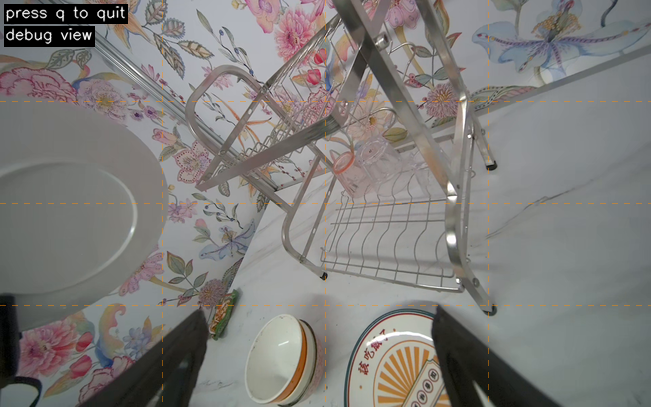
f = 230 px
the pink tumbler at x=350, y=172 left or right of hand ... right
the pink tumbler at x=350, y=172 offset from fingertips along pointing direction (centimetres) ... 39.6
